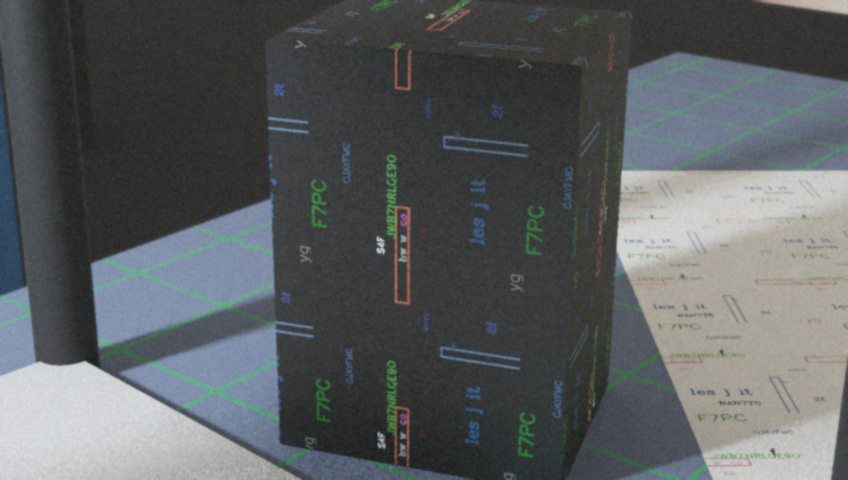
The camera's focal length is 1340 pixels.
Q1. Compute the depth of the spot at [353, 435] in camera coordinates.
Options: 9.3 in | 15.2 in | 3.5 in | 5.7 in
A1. 15.2 in

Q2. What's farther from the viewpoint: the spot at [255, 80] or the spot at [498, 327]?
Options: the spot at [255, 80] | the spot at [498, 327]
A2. the spot at [255, 80]

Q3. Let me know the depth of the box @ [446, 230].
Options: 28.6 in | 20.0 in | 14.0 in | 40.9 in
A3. 14.0 in

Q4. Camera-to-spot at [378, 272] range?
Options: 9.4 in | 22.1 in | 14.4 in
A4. 14.4 in

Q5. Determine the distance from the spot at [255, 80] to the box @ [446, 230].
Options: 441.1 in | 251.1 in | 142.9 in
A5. 142.9 in

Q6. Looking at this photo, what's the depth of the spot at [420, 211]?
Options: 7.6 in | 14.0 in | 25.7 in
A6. 14.0 in

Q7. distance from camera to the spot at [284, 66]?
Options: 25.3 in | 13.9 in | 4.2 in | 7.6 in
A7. 13.9 in

